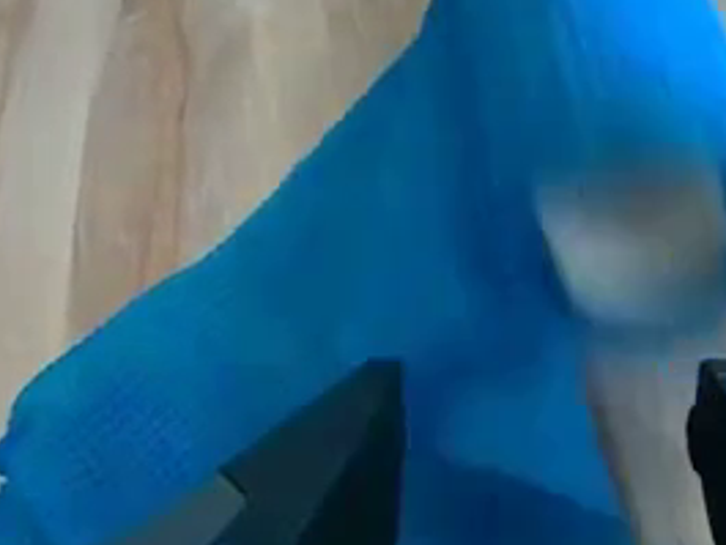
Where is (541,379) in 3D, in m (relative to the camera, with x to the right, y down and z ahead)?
(0.025, 0.015, 0.120)

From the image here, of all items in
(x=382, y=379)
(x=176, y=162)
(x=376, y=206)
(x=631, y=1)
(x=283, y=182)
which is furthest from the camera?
(x=176, y=162)

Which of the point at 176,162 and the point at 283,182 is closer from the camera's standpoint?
the point at 283,182

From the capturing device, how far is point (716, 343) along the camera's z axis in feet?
0.386

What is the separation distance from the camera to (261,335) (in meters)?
0.145

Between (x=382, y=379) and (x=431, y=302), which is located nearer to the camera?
(x=382, y=379)

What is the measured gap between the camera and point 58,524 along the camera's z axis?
0.473 feet

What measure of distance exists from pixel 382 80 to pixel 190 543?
0.377ft

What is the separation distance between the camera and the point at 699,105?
4.32 inches

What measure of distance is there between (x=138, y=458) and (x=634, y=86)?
0.305ft

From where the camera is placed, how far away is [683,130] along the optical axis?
4.23 inches

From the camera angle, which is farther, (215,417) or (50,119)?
(50,119)

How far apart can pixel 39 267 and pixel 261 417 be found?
86 mm

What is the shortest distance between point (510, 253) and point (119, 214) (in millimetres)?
103

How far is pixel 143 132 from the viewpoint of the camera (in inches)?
8.21

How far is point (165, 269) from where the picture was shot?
18.0 cm

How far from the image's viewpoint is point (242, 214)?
0.585 ft

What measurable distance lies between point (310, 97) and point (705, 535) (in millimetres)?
119

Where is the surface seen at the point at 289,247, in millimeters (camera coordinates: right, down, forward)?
(-12, -4, 151)

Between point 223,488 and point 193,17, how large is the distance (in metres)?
0.173

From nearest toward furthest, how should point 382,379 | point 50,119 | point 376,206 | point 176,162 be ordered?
point 382,379, point 376,206, point 176,162, point 50,119

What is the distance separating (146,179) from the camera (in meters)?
0.199

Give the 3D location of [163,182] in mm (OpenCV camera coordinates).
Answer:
(-42, -20, 196)
